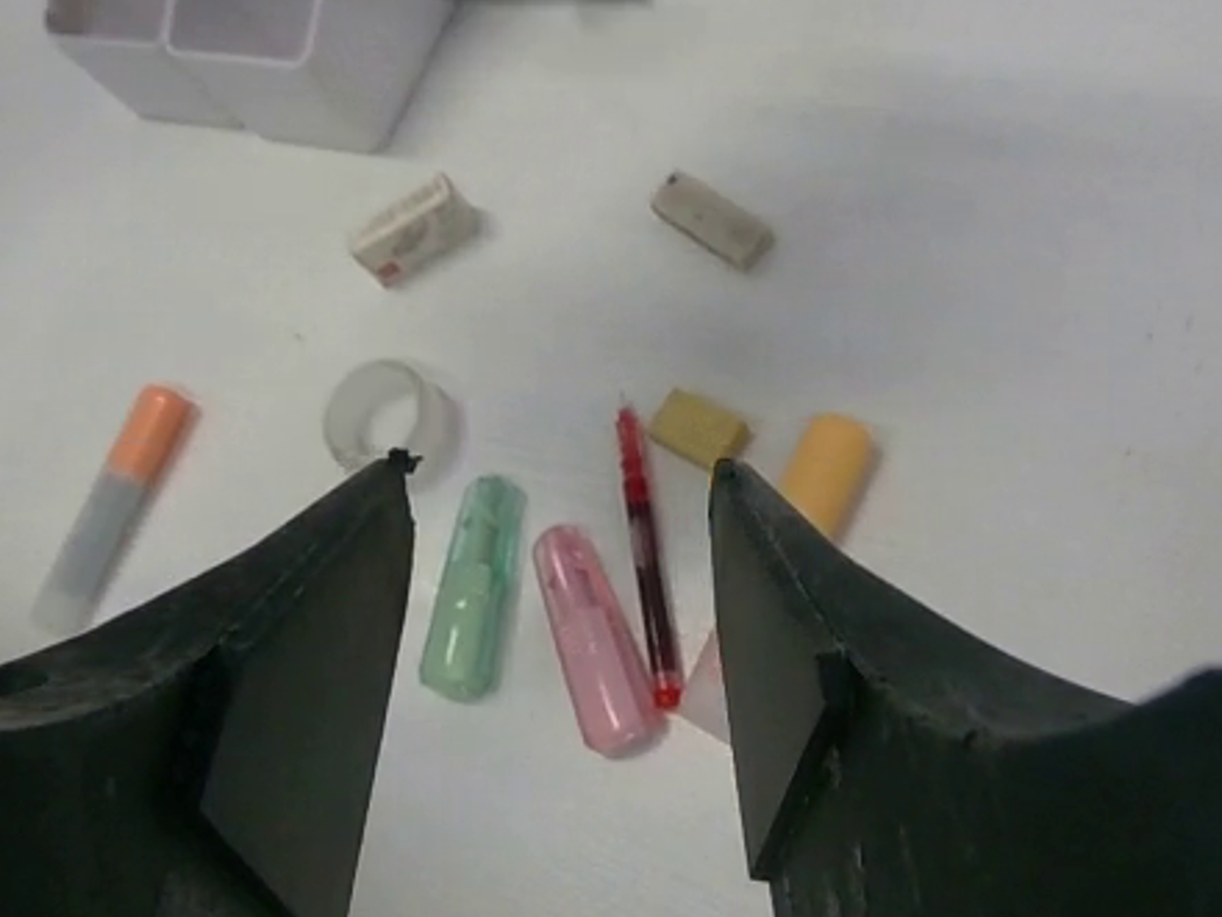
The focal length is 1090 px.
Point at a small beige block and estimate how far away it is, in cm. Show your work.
Pixel: (690, 426)
Edge pixels: (658, 407), (738, 452)
Size in the image = sqrt((738 - 658)^2 + (452 - 407)^2) = 92 px
Physical size ≈ 3.6 cm
Distance = focal length * physical size / size in the image = 1090 * 3.6 / 92 = 42.7 cm
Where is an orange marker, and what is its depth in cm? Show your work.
Pixel: (159, 423)
Edge pixels: (53, 628), (173, 390)
Size in the image = sqrt((173 - 53)^2 + (628 - 390)^2) = 267 px
Physical size ≈ 11.7 cm
Distance = focal length * physical size / size in the image = 1090 * 11.7 / 267 = 47.8 cm
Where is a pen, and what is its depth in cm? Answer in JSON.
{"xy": [659, 621], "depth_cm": 39.0}
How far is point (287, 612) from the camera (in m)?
0.09
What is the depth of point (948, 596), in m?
0.36
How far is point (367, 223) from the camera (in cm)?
48.5
